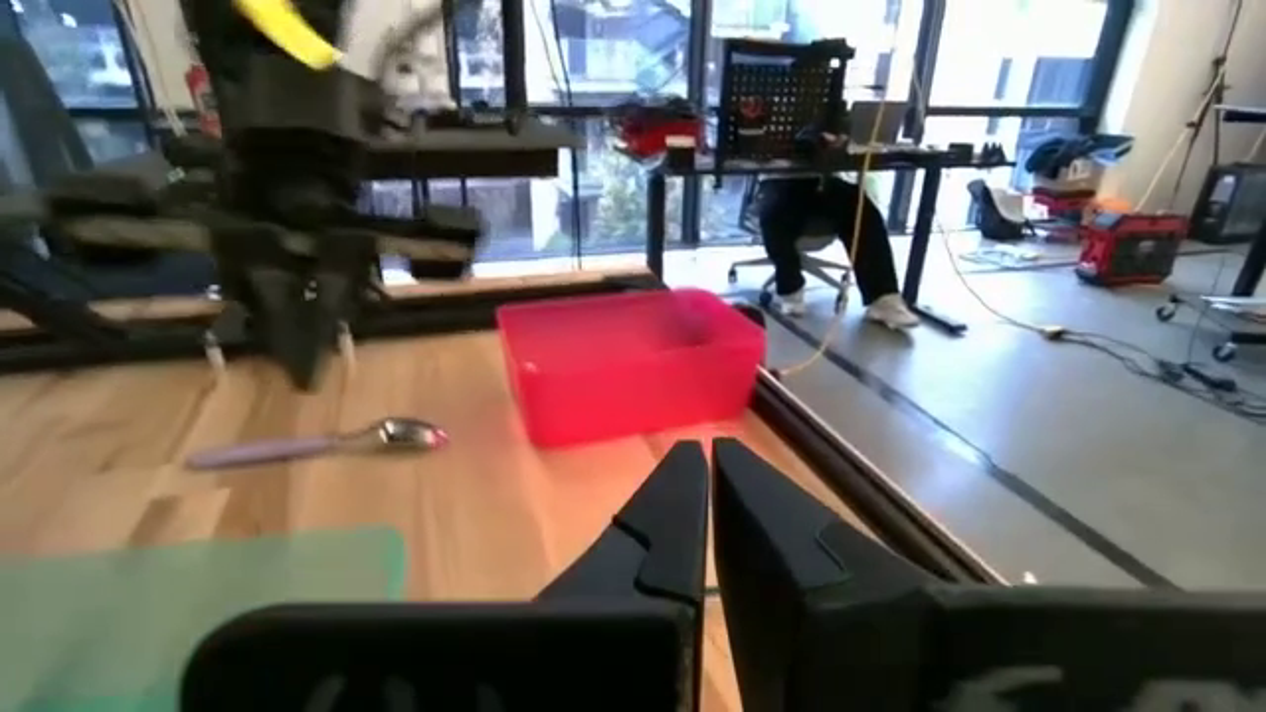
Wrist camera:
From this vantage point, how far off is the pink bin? 0.439 meters, roughly.
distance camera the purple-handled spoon 0.446 meters from the camera.
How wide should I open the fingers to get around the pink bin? Around 0.181 meters across.
